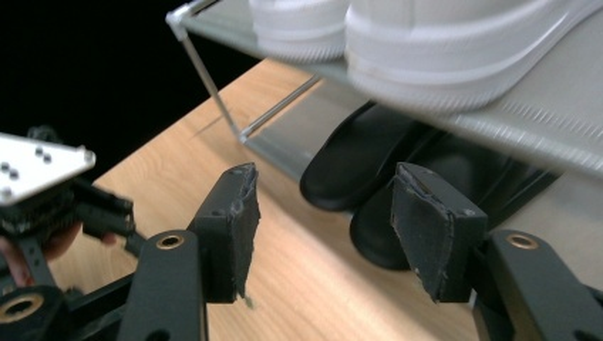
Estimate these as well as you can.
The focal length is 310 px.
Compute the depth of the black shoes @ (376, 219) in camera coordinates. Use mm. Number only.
299
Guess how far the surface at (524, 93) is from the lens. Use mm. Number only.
146
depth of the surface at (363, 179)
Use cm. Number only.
33.3
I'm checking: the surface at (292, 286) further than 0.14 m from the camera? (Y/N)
Y.
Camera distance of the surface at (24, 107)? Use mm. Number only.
732
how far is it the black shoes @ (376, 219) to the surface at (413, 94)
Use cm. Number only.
17.0
